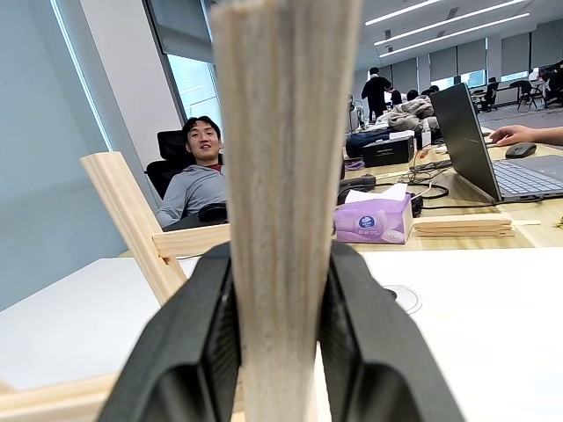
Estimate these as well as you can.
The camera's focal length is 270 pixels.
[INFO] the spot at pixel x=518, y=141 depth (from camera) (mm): 815
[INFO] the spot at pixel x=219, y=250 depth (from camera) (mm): 78
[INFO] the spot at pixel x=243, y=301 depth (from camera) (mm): 68
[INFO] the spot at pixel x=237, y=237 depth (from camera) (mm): 62
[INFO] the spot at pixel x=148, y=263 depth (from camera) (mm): 192
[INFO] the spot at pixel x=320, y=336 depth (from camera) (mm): 75
